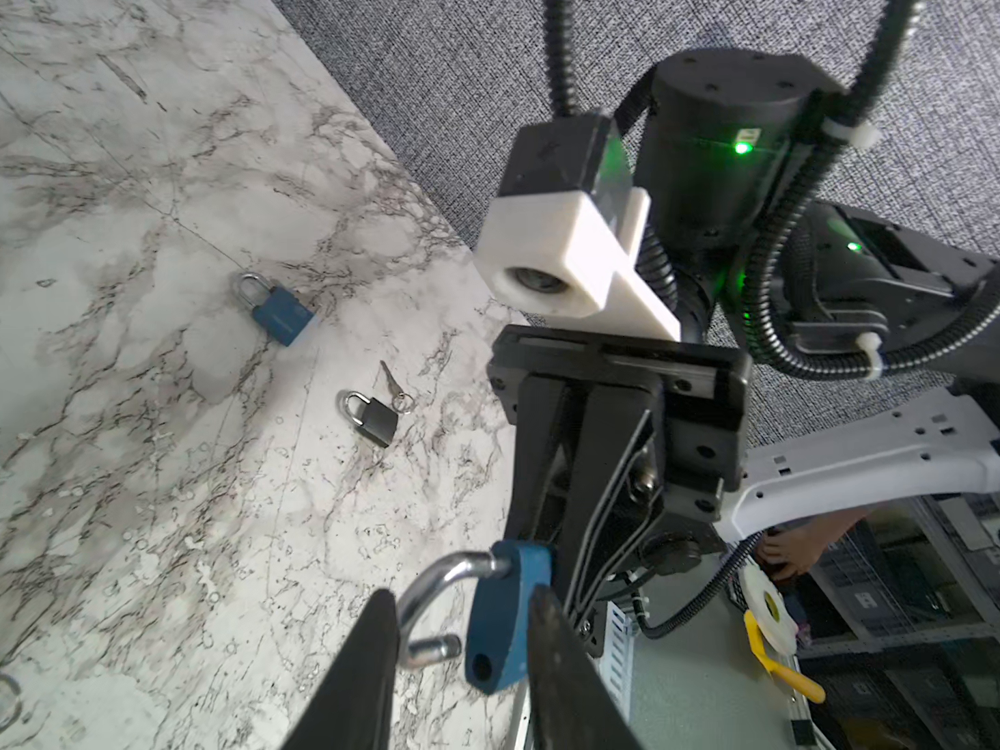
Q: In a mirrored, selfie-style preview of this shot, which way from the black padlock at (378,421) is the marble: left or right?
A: right
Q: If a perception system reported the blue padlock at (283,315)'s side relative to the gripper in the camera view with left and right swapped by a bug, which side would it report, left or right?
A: right
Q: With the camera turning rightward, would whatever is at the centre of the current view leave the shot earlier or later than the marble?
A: later
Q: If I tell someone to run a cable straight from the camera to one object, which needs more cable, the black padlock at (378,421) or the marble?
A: the black padlock
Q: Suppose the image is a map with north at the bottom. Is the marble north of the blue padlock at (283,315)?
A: yes
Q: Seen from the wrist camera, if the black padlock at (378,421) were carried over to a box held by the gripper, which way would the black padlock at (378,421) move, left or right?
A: right
